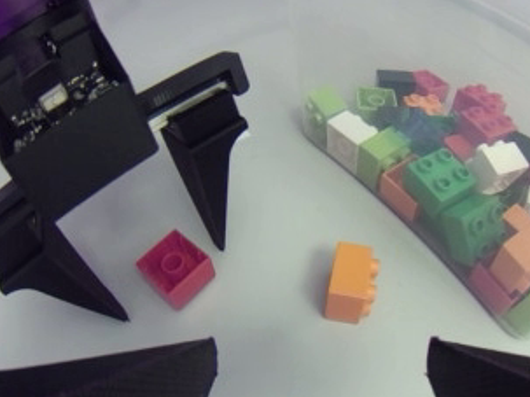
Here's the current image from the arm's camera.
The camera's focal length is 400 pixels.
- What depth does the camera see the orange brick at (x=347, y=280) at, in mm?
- 197 mm.
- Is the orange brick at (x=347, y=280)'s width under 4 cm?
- Yes.
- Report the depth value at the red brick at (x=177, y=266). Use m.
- 0.214 m.
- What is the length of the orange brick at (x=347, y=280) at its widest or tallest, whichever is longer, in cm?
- 4.2 cm.
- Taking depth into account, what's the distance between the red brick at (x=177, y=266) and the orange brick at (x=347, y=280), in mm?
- 96 mm.
